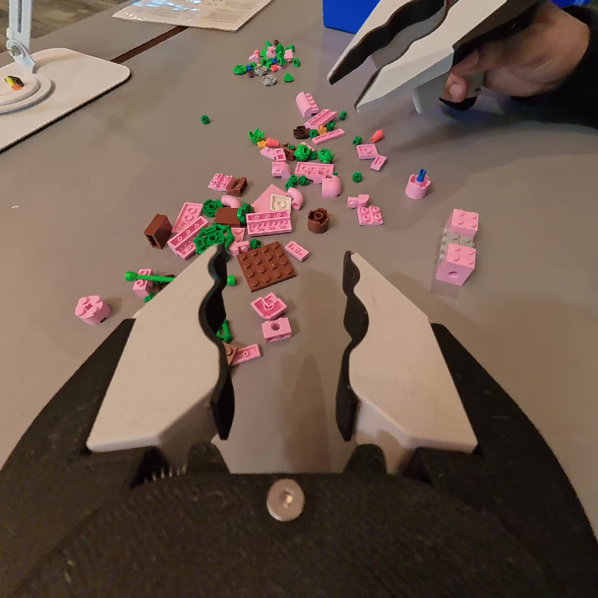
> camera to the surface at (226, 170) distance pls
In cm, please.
I'd say 27.2 centimeters.
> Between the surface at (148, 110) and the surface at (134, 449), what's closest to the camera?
The surface at (134, 449) sits closer.
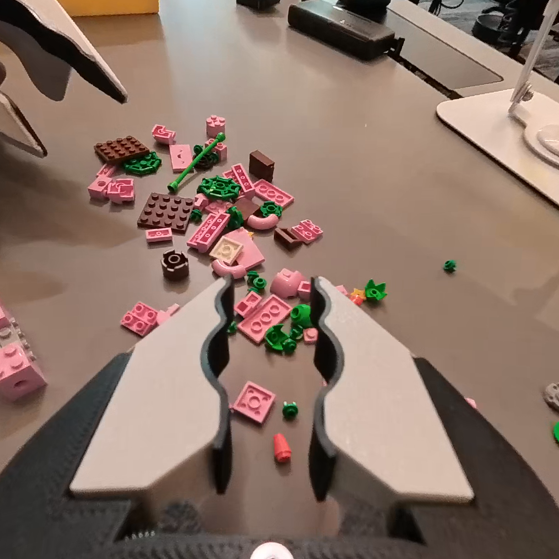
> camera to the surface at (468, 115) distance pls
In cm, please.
I'd say 40.4 centimeters.
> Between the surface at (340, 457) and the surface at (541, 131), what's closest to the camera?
The surface at (340, 457) sits closer.
